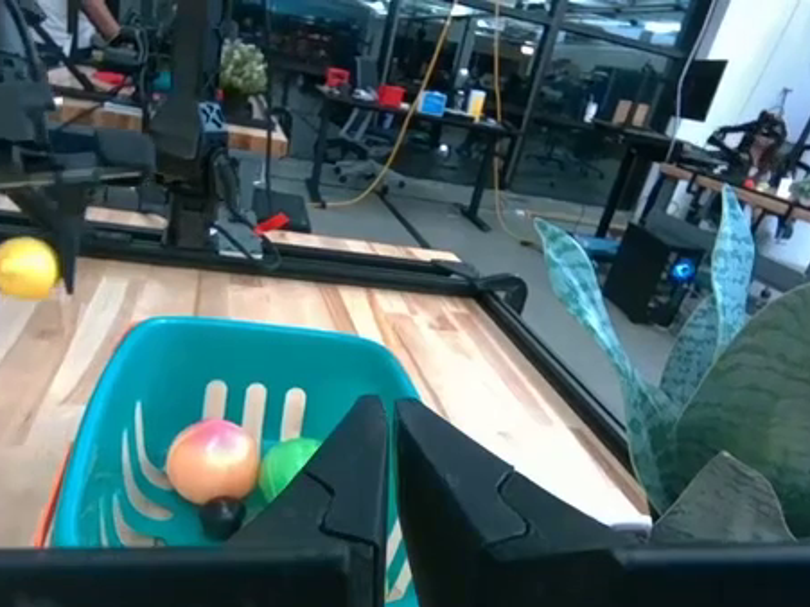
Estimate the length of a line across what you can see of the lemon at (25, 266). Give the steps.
Actual size ≈ 4.1 cm
Edges: (25, 237), (25, 299)
Size in pixels = 299 − 237 = 62 px
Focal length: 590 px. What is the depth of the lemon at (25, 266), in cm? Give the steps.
Depth = focal length × actual size / size in pixels = 590 × 4.1 / 62 = 39.0 cm
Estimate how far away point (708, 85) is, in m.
3.52
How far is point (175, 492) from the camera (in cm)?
41.3
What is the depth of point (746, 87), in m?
4.05
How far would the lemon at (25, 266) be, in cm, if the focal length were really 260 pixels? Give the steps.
Depth = focal length × actual size / size in pixels = 260 × 4.1 / 62 = 17.2 cm
